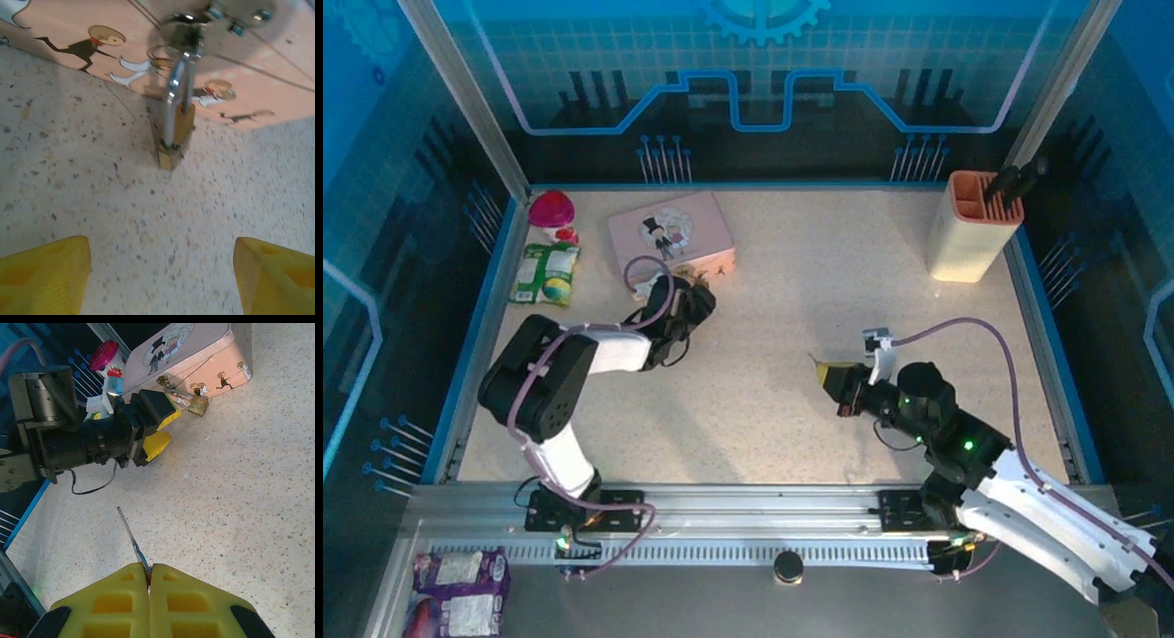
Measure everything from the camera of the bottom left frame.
Farther one, the spot at pixel <233, 431> or the padlock @ <199, 405>?
A. the padlock @ <199, 405>
B. the spot at pixel <233, 431>
A.
I'd like the distance from the camera to the spot at pixel <125, 561>.
A. 1.49 m
B. 0.36 m
C. 0.73 m
D. 3.01 m
B.
camera to the spot at pixel <204, 563> distance pls
A. 0.46 m
B. 0.29 m
B.
